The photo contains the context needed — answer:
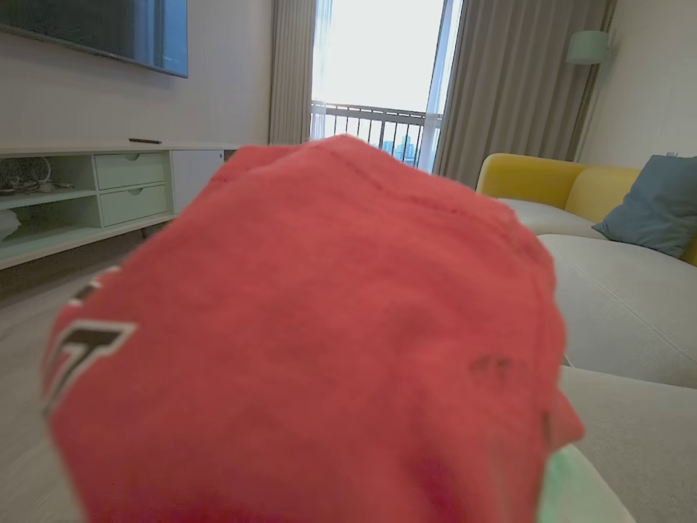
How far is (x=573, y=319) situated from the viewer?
100.0 centimetres

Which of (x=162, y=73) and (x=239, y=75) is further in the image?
(x=239, y=75)

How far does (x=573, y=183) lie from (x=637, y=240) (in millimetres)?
1232

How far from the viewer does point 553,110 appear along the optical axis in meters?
3.16

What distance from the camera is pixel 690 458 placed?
0.32 meters

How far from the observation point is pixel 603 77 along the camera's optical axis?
2884 mm

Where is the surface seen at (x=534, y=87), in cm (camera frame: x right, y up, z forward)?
(166.1, 155.1, 311.7)

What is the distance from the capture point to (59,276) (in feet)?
4.62

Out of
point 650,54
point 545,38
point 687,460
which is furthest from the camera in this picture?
point 545,38

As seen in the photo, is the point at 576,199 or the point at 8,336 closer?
the point at 8,336

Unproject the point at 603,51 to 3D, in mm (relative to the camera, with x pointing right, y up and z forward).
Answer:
(2103, 1728, 2826)

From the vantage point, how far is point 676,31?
202.6 centimetres

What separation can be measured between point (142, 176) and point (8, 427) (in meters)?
1.12

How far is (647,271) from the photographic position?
3.392ft

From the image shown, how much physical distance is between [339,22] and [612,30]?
236.7 centimetres

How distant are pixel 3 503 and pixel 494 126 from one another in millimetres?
3709

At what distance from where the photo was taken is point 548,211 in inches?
79.40

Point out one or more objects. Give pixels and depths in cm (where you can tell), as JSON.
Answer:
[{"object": "TV console", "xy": [39, 204]}, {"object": "seat", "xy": [693, 450], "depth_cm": 33.0}, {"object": "clothing", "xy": [300, 342]}, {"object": "blue pillow", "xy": [667, 204], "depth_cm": 131.1}]
